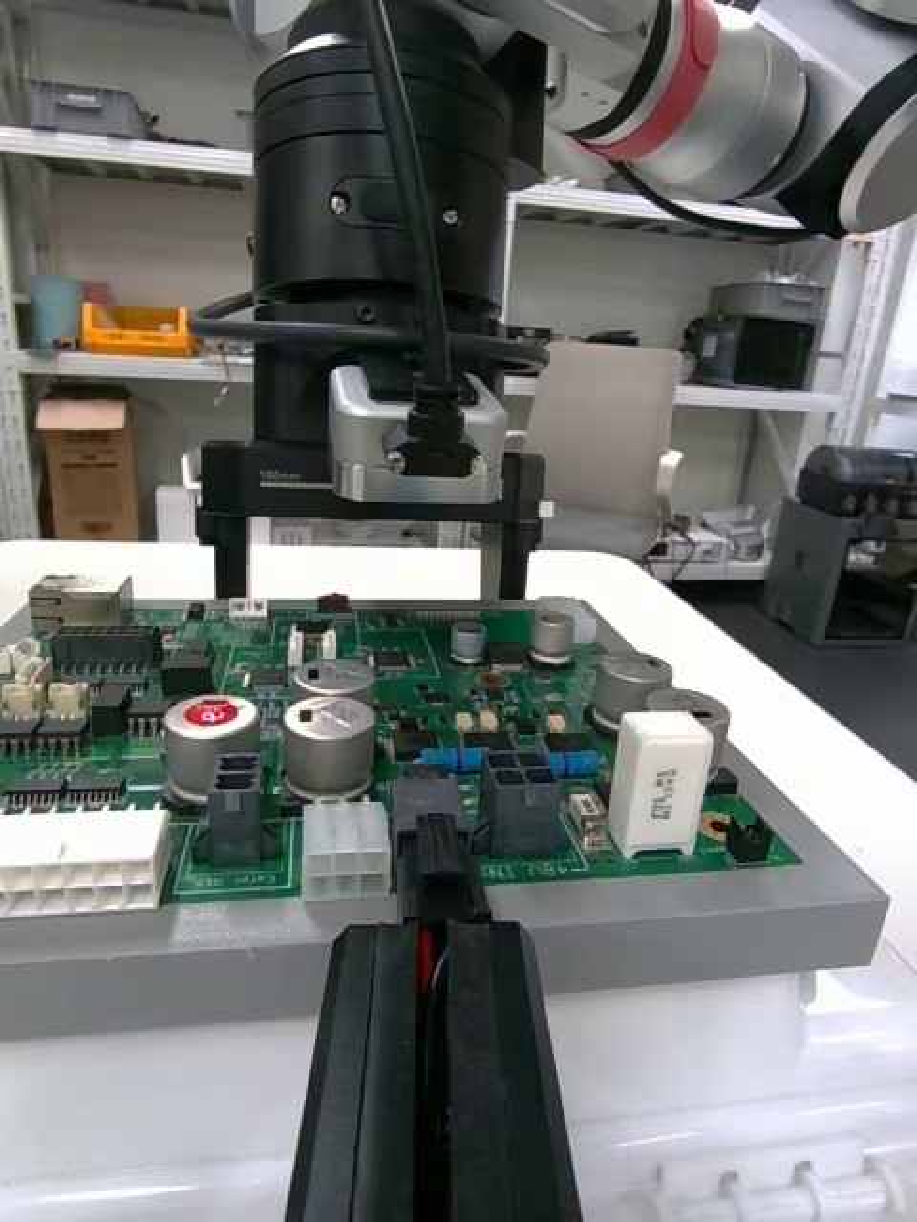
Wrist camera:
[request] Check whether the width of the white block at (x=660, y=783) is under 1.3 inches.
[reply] Yep.
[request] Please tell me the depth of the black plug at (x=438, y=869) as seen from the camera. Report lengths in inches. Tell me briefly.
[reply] Approximately 4.6 inches.
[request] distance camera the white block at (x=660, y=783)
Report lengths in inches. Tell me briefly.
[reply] Around 5.4 inches.
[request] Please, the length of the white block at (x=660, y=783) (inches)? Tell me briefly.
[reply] About 1.0 inches.
